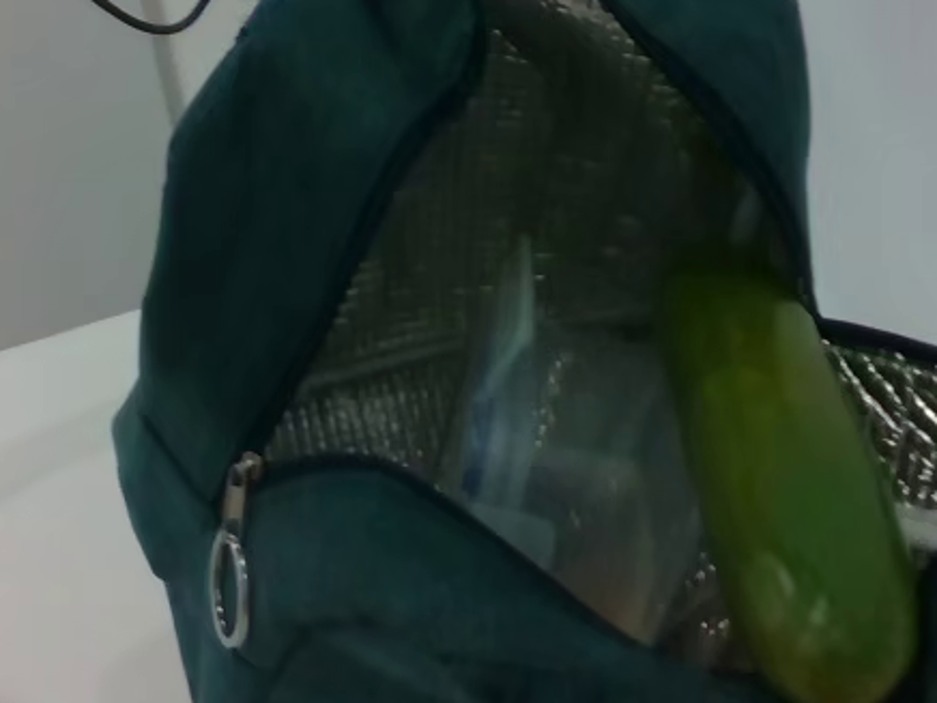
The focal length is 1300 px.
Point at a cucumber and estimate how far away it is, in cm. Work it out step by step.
Pixel: (806, 547)
Edge pixels: (703, 511), (876, 460)
Apparent size = sqrt((876 - 703)^2 + (511 - 460)^2) = 180 px
Real size: about 4.3 cm
Distance from the camera = focal length * real size / apparent size = 1300 * 4.3 / 180 = 31.1 cm
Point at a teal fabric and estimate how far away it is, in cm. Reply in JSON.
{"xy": [278, 155], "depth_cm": 34.6}
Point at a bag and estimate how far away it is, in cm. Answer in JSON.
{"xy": [353, 106], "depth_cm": 34.9}
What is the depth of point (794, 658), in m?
0.27
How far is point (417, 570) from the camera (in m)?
0.29
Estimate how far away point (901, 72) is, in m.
0.58
